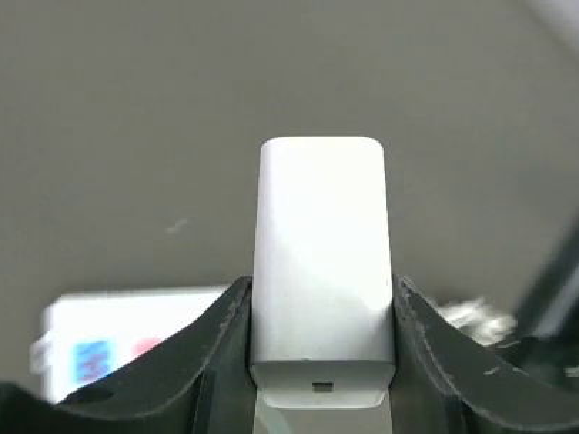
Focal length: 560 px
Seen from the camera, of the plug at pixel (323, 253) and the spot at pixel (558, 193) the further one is the spot at pixel (558, 193).
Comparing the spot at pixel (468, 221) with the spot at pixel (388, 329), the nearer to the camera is the spot at pixel (388, 329).
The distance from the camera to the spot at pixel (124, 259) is 0.486 m.
